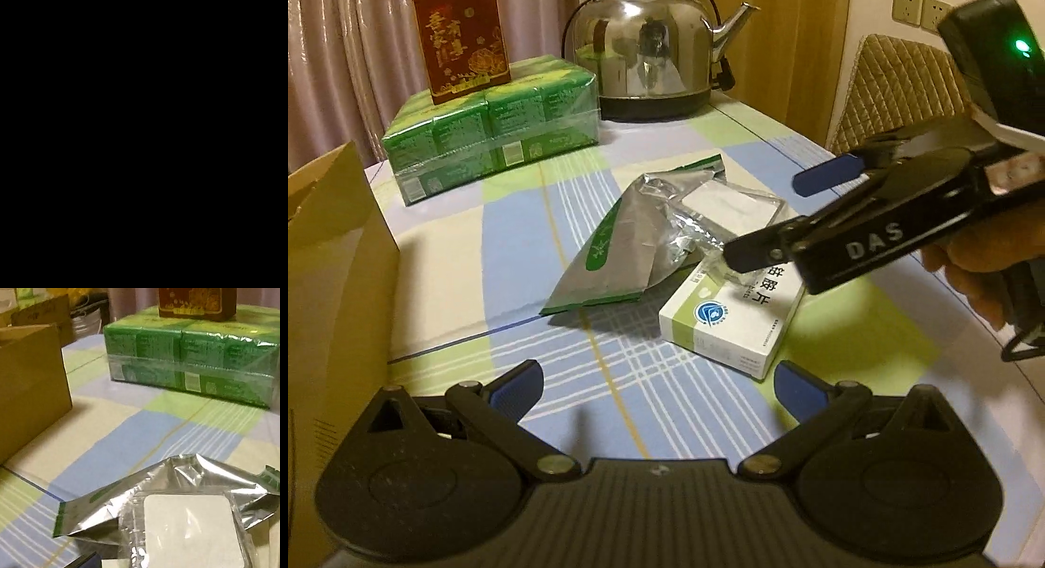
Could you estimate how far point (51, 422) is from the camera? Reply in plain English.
Point (51, 422) sits about 41.1 cm away.
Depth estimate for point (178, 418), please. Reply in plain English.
Looks like 38.2 cm.
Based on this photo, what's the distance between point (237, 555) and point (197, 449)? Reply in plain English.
About 18.0 cm.
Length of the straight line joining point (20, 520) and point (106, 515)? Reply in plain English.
That's roughly 12.0 cm.
